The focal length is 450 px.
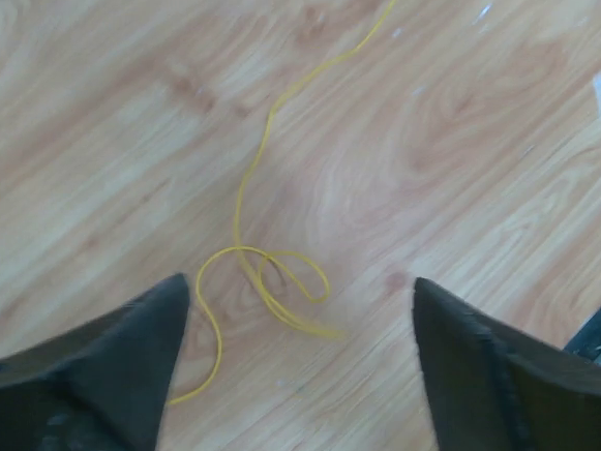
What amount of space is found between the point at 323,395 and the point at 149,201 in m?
0.154

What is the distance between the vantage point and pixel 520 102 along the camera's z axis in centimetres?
31.1

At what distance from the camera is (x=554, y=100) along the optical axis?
316mm

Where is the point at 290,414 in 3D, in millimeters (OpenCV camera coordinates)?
(-6, 112, 262)

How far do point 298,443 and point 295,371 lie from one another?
42 millimetres

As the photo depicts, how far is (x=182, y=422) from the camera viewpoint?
0.250m

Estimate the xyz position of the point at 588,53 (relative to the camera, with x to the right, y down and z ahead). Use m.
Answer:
(0.210, -0.126, 0.325)

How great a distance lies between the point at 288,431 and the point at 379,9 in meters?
0.272

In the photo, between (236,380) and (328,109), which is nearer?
(236,380)

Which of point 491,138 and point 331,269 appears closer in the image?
point 331,269

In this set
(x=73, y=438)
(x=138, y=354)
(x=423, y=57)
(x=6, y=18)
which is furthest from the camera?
(x=423, y=57)

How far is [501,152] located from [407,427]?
0.192 metres

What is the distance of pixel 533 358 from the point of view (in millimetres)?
83

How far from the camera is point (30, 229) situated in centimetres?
24.3

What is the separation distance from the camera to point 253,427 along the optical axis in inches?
10.14

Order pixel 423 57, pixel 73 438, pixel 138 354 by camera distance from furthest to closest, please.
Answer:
pixel 423 57 > pixel 138 354 > pixel 73 438

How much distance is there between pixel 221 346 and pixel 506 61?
26.9cm

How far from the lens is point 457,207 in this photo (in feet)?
0.967

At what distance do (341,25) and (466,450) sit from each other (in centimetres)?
26.1

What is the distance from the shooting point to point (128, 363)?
0.096 meters

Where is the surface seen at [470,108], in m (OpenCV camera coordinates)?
(0.115, -0.079, 0.302)

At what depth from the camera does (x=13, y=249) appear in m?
0.241

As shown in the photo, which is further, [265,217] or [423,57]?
[423,57]
